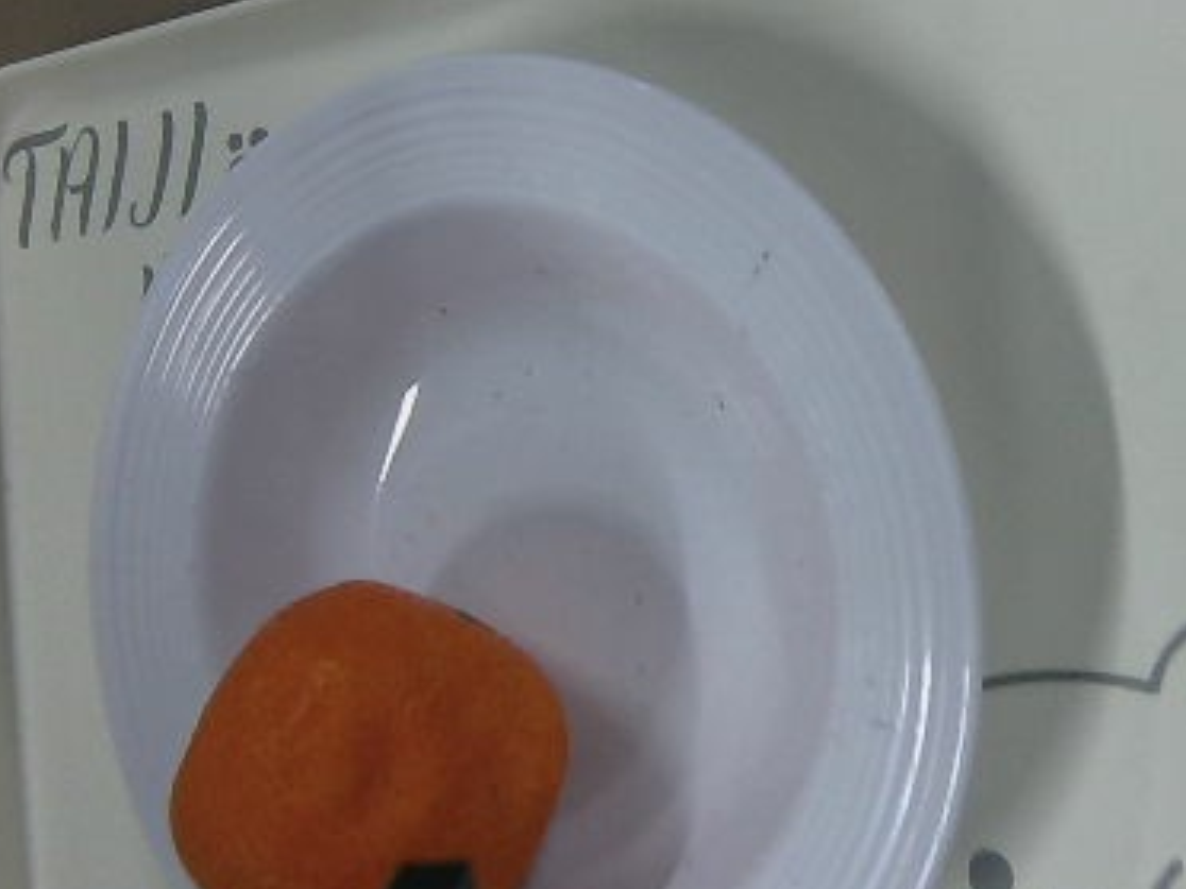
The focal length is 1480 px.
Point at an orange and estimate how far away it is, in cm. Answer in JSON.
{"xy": [374, 734], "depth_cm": 27.8}
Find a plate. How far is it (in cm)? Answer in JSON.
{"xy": [508, 342], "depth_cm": 33.8}
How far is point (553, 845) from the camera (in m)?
0.332
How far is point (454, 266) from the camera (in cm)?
33.6
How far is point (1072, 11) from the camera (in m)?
0.281
